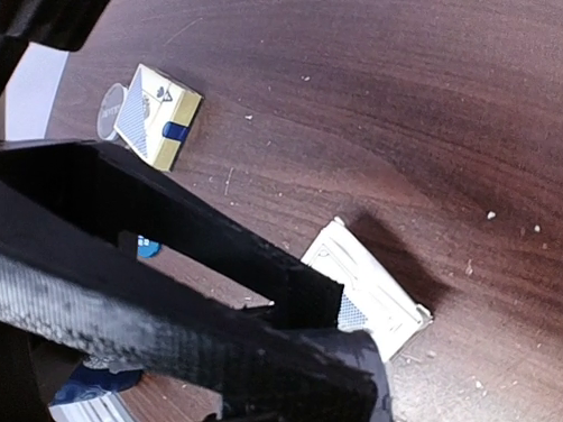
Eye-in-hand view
[request] Tell me which of pixel (506,179) and pixel (201,414) is more distant from the lens.
[reply] pixel (201,414)
[request] Tell me if pixel (255,127) is nearer to the camera than 20 in. (yes/no)
[reply] Yes
[request] Work out how far pixel (472,311) is from the camera's viewpoint. I need it in inches. Just the number.
[reply] 5.8
[request] Do you think pixel (211,143) or pixel (500,145) is closer to the camera?
[reply] pixel (500,145)
[request] Say the depth of pixel (111,81). I need it in inches. Just the number.
[reply] 15.4
[request] Estimate, in the real 3D scene, the distance from pixel (255,127) to pixel (472,311). I need it in inches. Just the number.
[reply] 6.6
[request] Please compute the straight-line distance between pixel (506,179) and pixel (211,143). I need it in inches. Just the number.
[reply] 7.5
